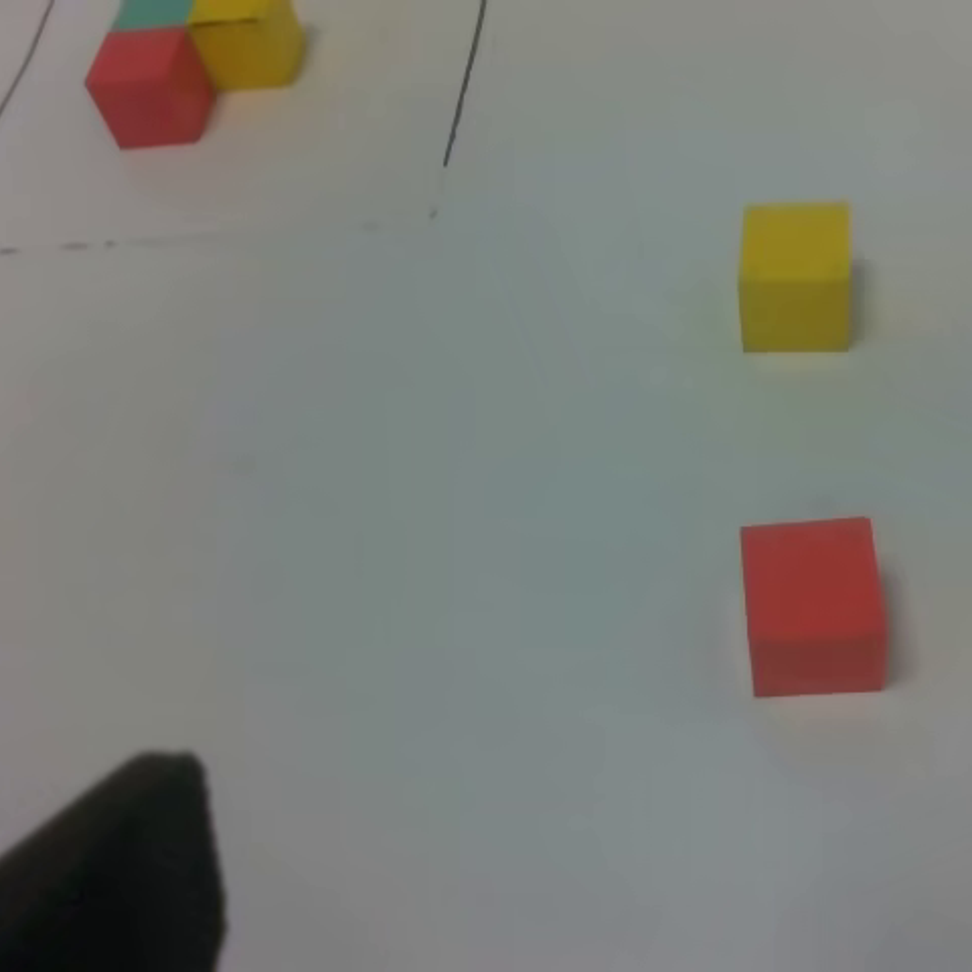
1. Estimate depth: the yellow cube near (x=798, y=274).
45cm.
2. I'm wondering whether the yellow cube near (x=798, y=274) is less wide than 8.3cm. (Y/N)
Y.
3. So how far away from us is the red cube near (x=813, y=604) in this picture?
37cm.
